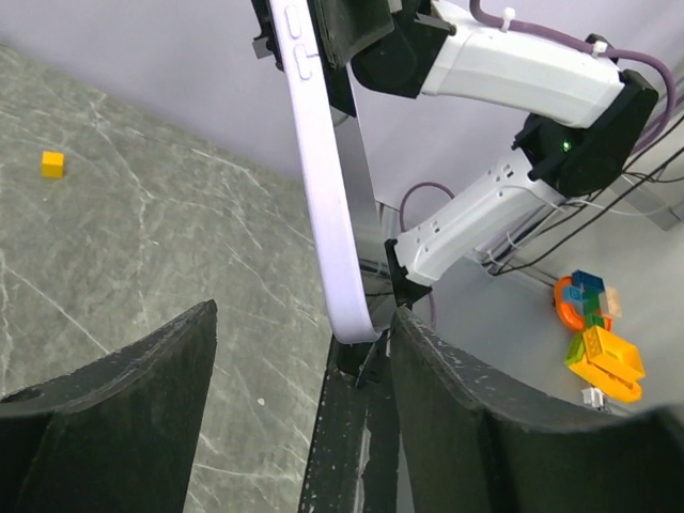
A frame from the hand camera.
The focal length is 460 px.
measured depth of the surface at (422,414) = 9.7 cm.
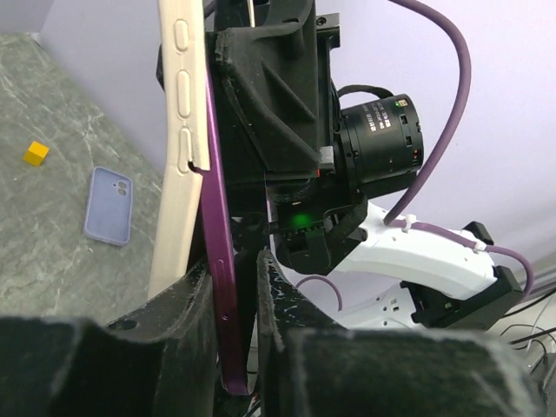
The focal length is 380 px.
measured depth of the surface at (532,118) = 64.7 cm.
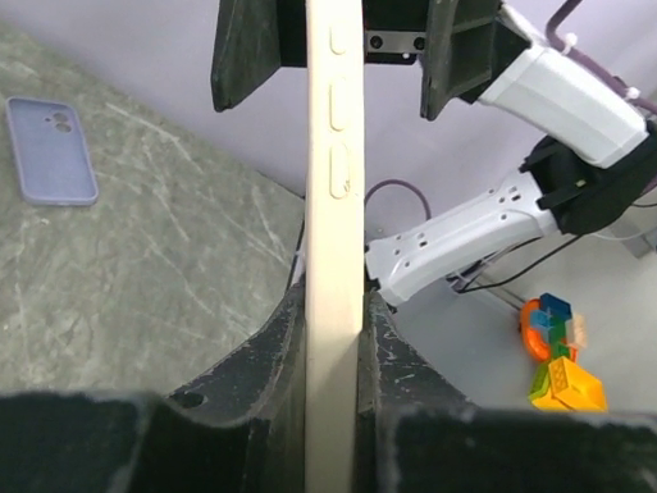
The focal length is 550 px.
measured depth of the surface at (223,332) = 63.9 cm.
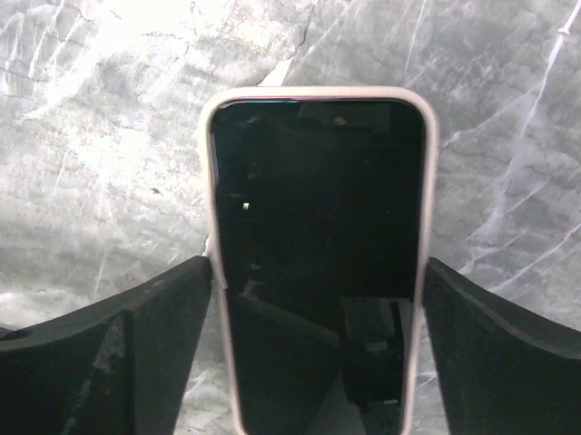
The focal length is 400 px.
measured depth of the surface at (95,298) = 16.8 cm.
